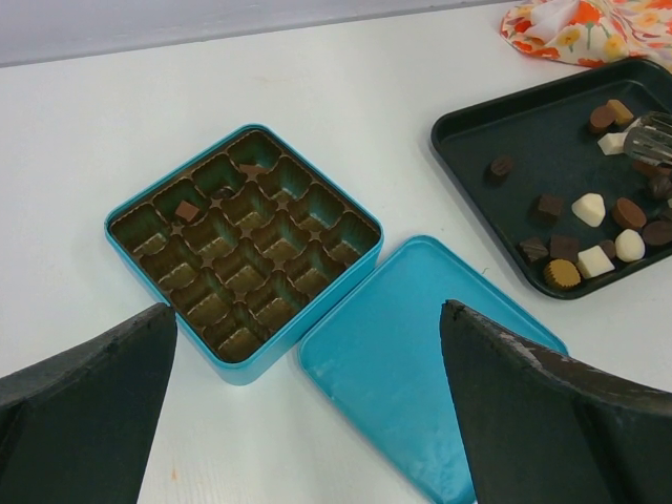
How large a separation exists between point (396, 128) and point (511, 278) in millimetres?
214

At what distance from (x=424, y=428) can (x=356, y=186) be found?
0.817 feet

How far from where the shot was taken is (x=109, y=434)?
9.6 cm

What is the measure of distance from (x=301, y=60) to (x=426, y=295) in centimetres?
34.4

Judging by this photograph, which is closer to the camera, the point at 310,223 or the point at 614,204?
the point at 310,223

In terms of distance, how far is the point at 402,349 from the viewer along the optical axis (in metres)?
0.405

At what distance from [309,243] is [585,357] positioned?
271mm

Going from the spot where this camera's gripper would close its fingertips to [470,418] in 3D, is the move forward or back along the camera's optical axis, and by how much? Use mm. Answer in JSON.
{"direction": "back", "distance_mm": 28}

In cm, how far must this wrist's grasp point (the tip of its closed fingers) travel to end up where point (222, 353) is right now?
25.9

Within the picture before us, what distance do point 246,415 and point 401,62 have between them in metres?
0.465

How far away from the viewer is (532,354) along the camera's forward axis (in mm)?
99

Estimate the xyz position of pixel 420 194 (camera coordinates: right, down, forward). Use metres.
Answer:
(0.089, -0.061, 0.491)

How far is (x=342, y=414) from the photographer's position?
0.375 metres

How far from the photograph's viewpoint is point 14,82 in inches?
20.46

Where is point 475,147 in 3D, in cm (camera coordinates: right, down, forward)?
(15.9, -12.0, 52.9)

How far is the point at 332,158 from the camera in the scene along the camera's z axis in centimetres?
50.4

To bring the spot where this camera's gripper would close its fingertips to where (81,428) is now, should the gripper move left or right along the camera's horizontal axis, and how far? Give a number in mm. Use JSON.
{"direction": "left", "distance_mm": 39}

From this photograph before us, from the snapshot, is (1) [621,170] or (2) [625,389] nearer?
(2) [625,389]

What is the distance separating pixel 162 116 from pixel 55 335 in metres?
0.267

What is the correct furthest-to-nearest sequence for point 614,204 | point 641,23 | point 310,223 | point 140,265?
point 641,23
point 614,204
point 310,223
point 140,265

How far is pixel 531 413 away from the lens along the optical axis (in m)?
0.088

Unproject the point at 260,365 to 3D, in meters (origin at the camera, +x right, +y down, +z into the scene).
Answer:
(-0.061, 0.092, 0.363)

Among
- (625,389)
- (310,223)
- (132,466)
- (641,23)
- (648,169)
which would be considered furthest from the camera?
(641,23)

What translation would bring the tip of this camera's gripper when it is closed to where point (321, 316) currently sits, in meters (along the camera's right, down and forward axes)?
(-0.004, 0.039, 0.259)

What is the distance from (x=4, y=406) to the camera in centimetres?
6.5

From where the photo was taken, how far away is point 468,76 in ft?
1.925

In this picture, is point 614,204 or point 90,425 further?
point 614,204
